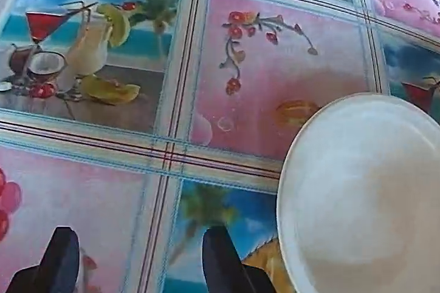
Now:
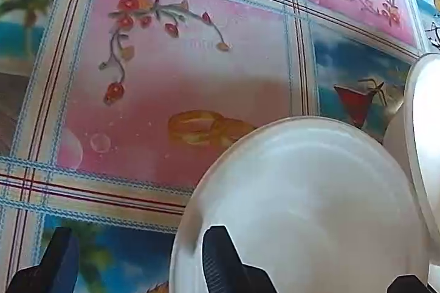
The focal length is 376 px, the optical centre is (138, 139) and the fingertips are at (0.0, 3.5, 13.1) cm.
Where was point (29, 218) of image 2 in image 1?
[170, 182]
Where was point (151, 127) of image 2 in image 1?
[263, 112]
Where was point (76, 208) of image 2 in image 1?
[209, 174]
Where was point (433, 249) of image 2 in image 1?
out of view
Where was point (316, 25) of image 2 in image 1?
[384, 32]
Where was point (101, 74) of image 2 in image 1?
[221, 72]
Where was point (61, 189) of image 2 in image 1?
[196, 160]
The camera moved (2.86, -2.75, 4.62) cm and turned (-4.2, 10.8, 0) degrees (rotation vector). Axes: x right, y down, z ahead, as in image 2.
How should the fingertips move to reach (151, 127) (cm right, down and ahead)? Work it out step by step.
Match in image 1: (263, 112)
Lens distortion: small
Corrected for the turn = (263, 112) rotated by (4.2, -10.8, 0) degrees = (189, 86)
Disparity in y = 86 - 127 = -41 px
Pixels from centre = 86 - 139 = -53 px
Depth = (focal length * move down - pixels from centre * move ahead) / disparity = (376 * (-2.75) - (-53) * 4.62) / (-41) = (-1034 - (-244.86)) / (-41) = -789.14 / (-41) = 19.2 cm
Right of the camera = (x - centre x) * depth / focal length = (151 - 138) * 19.2 / 376 = 0.7 cm
Down from the camera = (y - centre y) * depth / focal length = (127 - 139) * 19.2 / 376 = -0.6 cm
Offset = (right, down, depth) - fingertips = (0.7, -0.6, 19.2) - (0.0, 3.5, 13.1) = (0.7, -4.1, 6.1) cm
Between the fingers? no
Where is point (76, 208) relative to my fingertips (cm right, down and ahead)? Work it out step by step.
Match in image 1: (209, 174)
Lens distortion: small
Corrected for the turn = (209, 174) rotated by (4.2, -10.8, 0) degrees = (137, 146)
Disparity in y = 146 - 208 = -62 px
Pixels from centre = 146 - 139 = 7 px
Depth = (focal length * move down - pixels from centre * move ahead) / disparity = (376 * (-2.75) - 7 * 4.62) / (-62) = (-1034 - 32.34) / (-62) = -1066.34 / (-62) = 17.2 cm
Right of the camera = (x - centre x) * depth / focal length = (76 - 138) * 17.2 / 376 = -2.8 cm
Down from the camera = (y - centre y) * depth / focal length = (208 - 139) * 17.2 / 376 = 3.2 cm
Offset = (right, down, depth) - fingertips = (-2.8, 3.2, 17.2) - (0.0, 3.5, 13.1) = (-2.8, -0.3, 4.1) cm
Between the fingers? no
